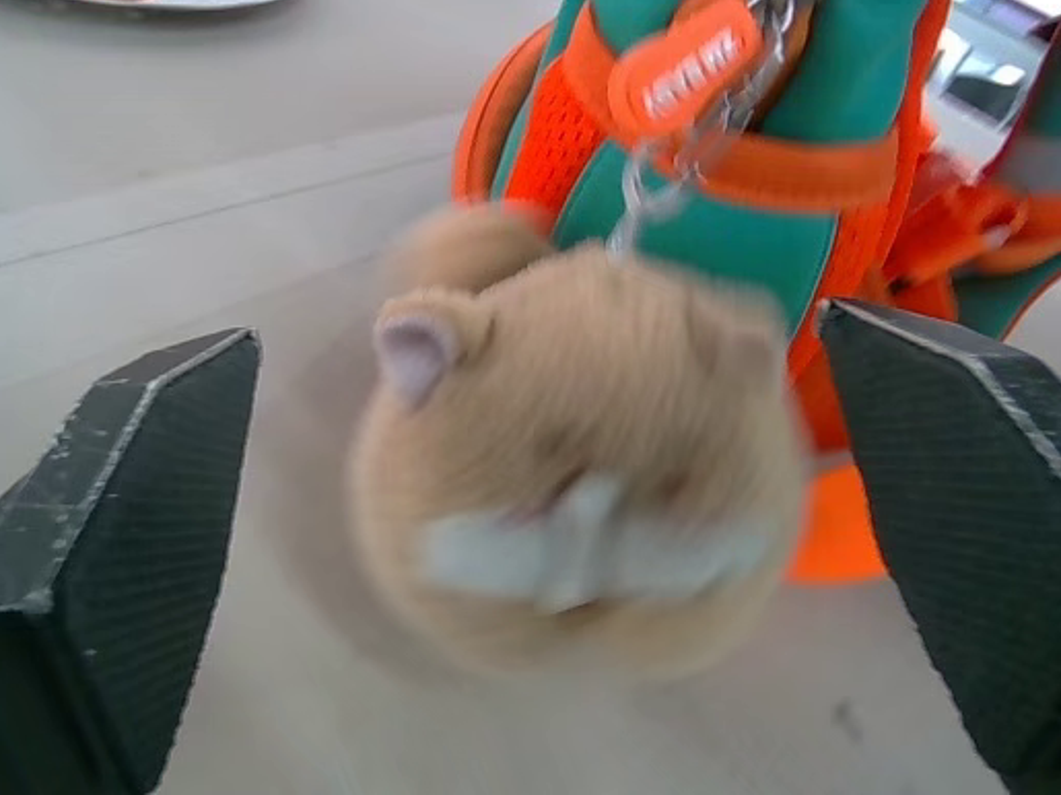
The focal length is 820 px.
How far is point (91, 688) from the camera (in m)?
0.061
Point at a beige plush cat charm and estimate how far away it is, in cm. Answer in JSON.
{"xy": [579, 466], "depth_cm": 11.6}
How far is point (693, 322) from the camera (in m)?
0.123
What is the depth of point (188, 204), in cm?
24.1
